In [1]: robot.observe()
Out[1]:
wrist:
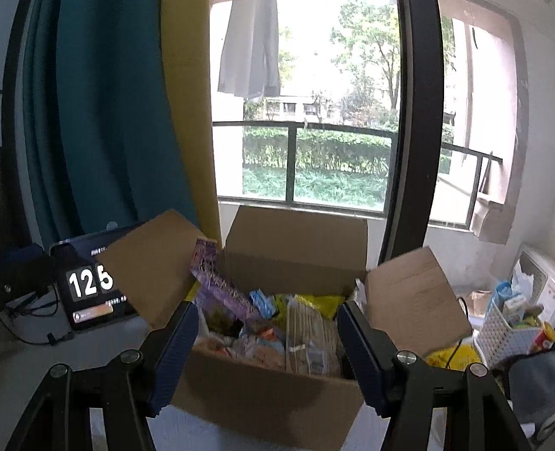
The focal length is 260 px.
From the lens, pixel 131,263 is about 0.317m away.
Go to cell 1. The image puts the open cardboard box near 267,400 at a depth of 0.235m.
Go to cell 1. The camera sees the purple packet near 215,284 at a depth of 0.394m.
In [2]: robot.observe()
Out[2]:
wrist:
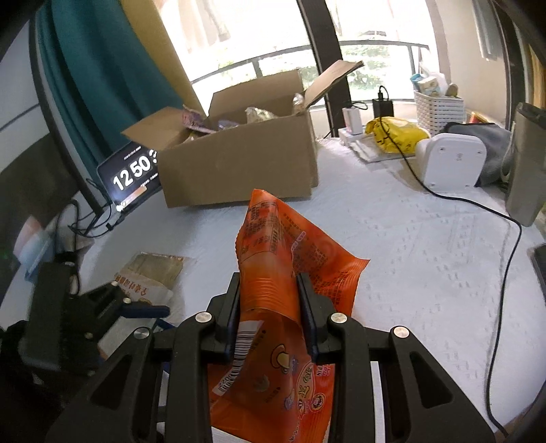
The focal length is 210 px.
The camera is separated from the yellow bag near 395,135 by 0.271m.
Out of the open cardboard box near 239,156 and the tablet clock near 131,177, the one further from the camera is the tablet clock.
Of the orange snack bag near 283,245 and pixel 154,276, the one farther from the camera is pixel 154,276.
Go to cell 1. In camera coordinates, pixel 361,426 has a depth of 0.271m.
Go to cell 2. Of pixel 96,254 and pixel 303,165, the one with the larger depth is pixel 96,254.
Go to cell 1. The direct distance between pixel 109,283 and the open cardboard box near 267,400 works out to 0.375m.
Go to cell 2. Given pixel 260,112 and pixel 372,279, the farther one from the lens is pixel 260,112.
